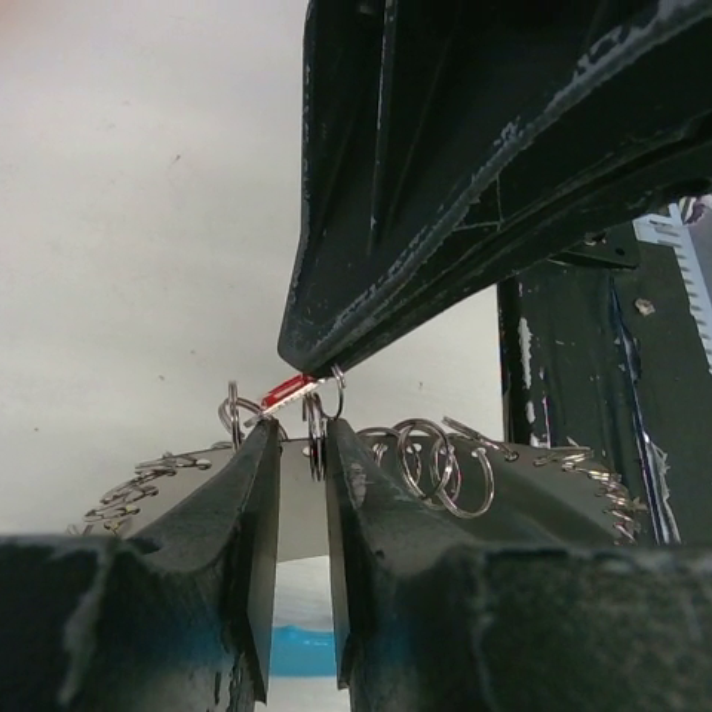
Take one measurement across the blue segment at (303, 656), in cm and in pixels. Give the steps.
Actual size: about 1.6 cm
Edges: (303, 629), (303, 675)
Size in the image = 675 - 629 = 46 px
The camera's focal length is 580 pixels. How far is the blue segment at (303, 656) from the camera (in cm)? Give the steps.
Distance = focal length * actual size / size in the image = 580 * 1.6 / 46 = 20.2 cm
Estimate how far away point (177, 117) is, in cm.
38.2
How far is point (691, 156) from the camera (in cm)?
7.8
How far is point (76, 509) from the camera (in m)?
0.239
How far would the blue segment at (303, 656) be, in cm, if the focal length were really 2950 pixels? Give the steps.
Distance = focal length * actual size / size in the image = 2950 * 1.6 / 46 = 102.6 cm
